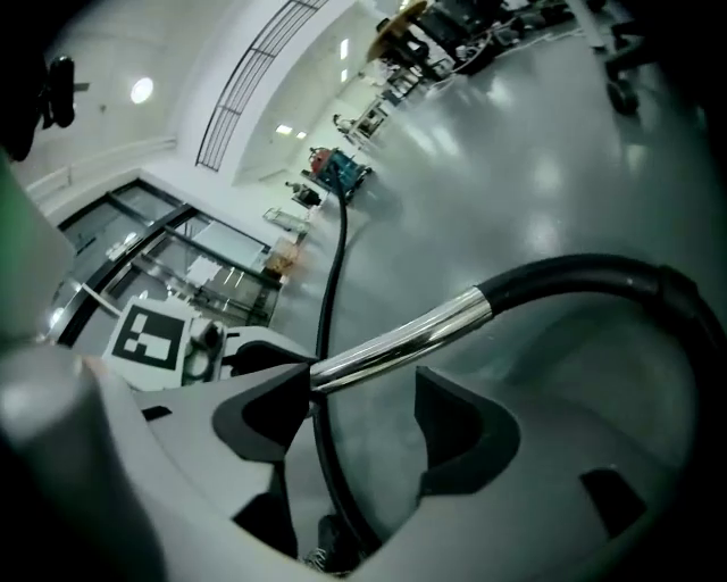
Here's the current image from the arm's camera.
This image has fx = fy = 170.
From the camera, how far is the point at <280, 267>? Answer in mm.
Approx. 3192 millimeters.
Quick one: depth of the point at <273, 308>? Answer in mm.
Approx. 2826 millimeters.
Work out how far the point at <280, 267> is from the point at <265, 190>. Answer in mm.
Approx. 3181 millimeters.
